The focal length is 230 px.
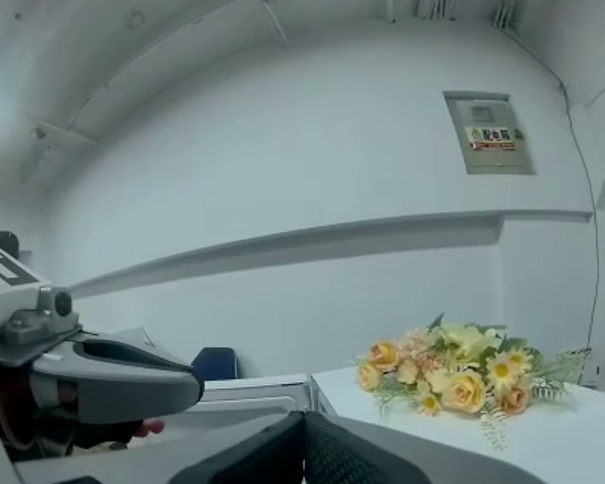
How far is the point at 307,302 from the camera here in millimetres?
1313

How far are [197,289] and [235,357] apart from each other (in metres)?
0.562

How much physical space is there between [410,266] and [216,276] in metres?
1.229

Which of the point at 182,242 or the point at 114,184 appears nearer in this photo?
the point at 182,242

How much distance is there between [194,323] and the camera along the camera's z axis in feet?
4.900

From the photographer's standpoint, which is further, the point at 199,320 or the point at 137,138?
the point at 137,138

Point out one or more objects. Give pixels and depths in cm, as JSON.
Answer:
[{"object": "wall sign", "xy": [489, 134], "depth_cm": 110.3}]

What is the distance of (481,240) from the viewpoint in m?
1.115

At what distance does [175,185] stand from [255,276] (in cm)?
91.3

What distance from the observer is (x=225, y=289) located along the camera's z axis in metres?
1.468

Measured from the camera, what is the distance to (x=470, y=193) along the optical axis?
41.50 inches

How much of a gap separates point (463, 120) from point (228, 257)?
5.472 ft

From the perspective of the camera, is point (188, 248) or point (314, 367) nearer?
point (314, 367)

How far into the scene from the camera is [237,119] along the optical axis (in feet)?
4.972

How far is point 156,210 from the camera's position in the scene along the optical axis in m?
1.608

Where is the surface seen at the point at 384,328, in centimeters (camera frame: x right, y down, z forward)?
(46.5, 46.9, 117.2)

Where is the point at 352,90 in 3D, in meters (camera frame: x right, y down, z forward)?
(0.295, -0.938, 1.331)

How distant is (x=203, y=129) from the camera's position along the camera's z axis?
159.1 centimetres
